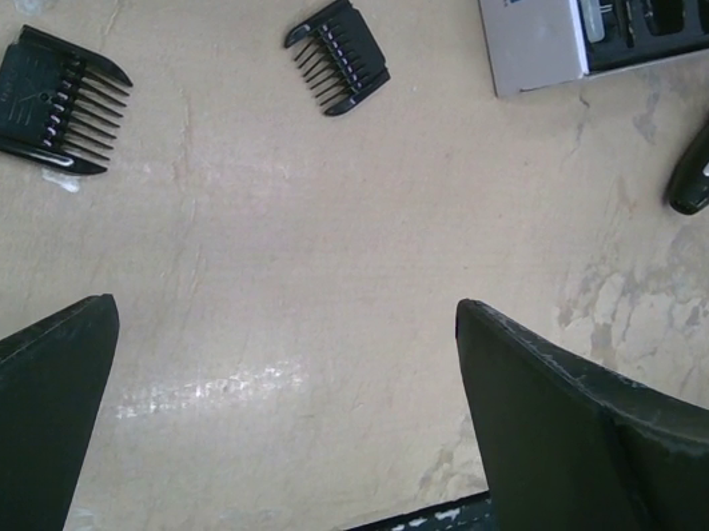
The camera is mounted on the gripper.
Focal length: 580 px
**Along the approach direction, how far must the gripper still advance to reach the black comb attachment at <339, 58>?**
17.0 cm

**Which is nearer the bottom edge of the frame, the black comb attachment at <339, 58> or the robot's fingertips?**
the robot's fingertips

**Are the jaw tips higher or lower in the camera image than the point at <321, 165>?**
lower

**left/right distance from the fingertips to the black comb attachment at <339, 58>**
right by 2.1 cm

